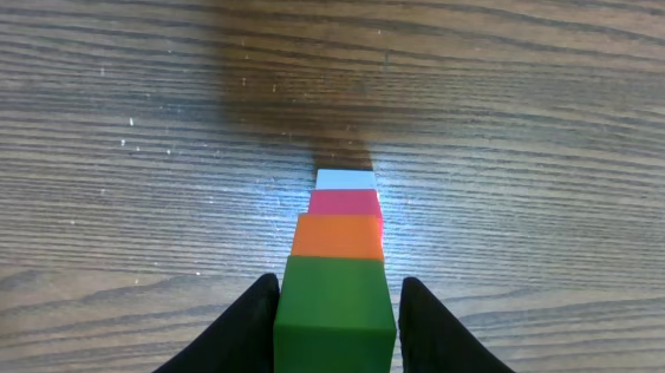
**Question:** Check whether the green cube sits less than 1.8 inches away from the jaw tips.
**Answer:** Yes

